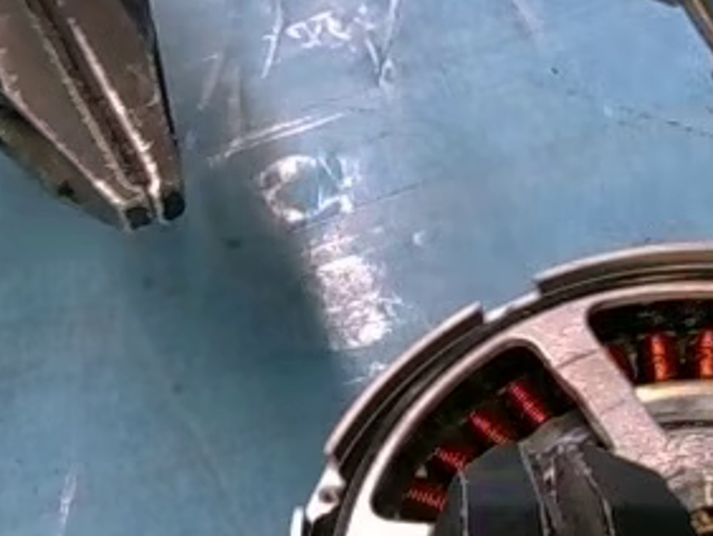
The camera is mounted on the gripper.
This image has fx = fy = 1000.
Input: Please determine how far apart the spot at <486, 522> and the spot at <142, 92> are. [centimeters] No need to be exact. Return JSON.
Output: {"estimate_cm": 7}
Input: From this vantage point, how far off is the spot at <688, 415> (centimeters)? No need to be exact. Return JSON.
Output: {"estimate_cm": 11}
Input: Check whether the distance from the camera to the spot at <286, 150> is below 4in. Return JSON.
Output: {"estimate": false}
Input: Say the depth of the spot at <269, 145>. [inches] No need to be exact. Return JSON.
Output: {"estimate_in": 8}
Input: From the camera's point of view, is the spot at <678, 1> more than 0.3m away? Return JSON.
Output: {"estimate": false}
